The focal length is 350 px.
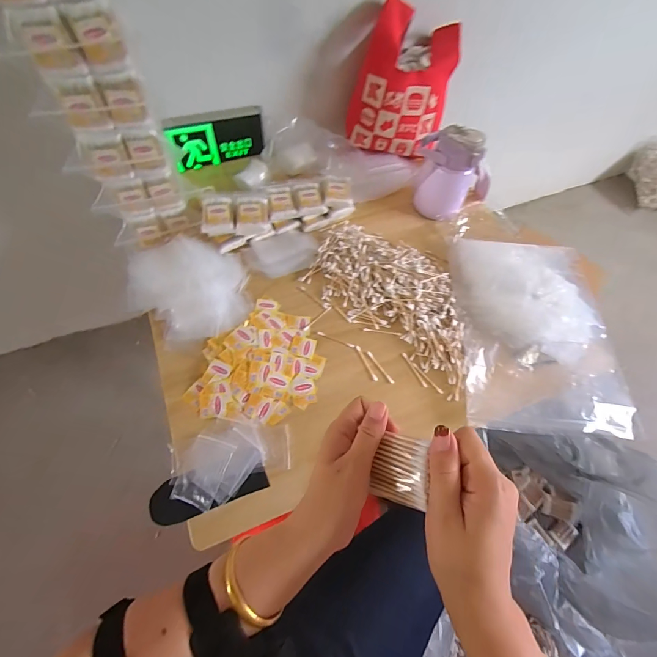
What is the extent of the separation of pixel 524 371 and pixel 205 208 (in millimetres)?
639

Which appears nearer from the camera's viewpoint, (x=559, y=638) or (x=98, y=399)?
(x=559, y=638)

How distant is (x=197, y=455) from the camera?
52.7 cm

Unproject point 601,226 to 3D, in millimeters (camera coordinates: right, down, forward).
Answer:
(1174, -439, 1480)

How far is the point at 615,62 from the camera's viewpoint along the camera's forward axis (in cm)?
142.7

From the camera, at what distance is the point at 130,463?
1.071 m

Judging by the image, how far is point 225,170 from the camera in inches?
32.48

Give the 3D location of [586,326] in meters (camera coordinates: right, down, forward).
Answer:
(0.475, -0.005, 0.634)

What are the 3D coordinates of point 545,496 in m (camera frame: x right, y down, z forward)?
(0.590, 0.457, 0.935)

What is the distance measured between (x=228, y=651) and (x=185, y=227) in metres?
0.645

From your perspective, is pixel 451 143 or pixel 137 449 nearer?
pixel 451 143

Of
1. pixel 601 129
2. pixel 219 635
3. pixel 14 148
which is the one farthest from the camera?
pixel 601 129

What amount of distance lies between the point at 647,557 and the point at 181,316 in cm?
113.3

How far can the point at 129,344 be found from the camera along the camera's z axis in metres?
1.105

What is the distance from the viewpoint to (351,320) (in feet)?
2.109

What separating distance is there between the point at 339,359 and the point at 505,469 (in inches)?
28.58

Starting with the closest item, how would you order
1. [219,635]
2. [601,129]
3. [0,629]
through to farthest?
[219,635]
[0,629]
[601,129]

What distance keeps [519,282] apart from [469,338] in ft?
0.489

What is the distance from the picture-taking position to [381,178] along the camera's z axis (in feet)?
2.750

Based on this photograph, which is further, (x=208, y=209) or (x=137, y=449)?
(x=137, y=449)

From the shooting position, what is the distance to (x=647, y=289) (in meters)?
1.353

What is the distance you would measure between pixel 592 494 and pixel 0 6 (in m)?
1.392

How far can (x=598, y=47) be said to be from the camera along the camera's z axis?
1.426 meters
